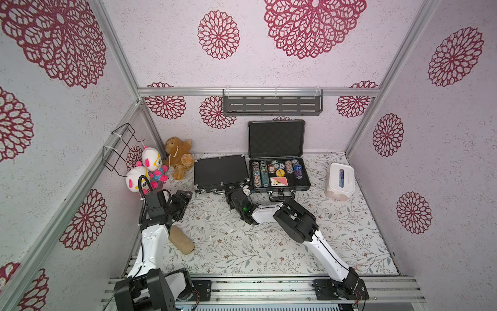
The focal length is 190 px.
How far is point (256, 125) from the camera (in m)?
1.08
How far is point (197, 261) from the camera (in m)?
0.83
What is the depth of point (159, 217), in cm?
61.3
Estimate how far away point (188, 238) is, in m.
0.89
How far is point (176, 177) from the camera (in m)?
1.03
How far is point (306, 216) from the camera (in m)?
0.64
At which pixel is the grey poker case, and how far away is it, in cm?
(278, 167), 113.7 cm
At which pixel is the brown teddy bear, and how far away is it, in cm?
(180, 158), 101.2 cm
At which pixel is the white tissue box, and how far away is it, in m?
(342, 185), 0.988 m
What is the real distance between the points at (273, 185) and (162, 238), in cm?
64.6
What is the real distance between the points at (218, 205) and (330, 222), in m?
0.57
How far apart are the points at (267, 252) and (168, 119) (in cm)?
87.1
